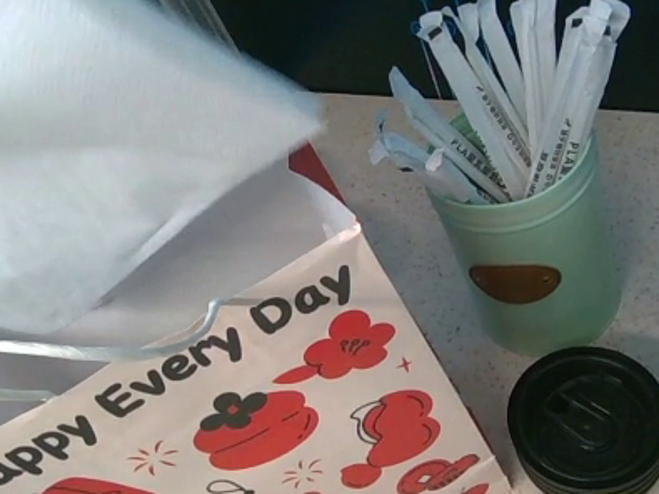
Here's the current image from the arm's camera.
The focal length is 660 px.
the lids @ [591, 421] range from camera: 38 centimeters
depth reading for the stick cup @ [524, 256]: 39 centimeters
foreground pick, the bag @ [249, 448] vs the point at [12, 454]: The point at [12, 454]
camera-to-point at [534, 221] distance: 37 centimeters
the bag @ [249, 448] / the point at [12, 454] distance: 10 centimeters
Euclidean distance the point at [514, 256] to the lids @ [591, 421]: 11 centimeters
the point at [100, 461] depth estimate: 28 centimeters
